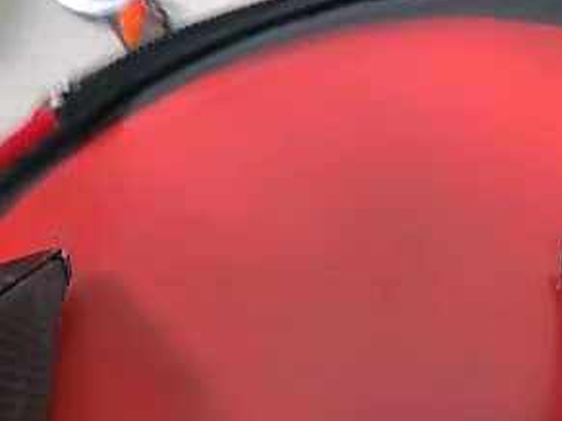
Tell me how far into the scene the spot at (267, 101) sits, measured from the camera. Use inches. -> Roughly 4.9 inches from the viewpoint.
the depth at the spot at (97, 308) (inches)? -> 4.1 inches.
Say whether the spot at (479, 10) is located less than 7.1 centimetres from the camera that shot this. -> No
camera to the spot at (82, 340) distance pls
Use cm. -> Its depth is about 10.1 centimetres.
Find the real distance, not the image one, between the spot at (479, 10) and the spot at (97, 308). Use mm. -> About 88 millimetres apart.
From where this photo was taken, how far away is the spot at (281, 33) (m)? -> That's 0.135 metres.
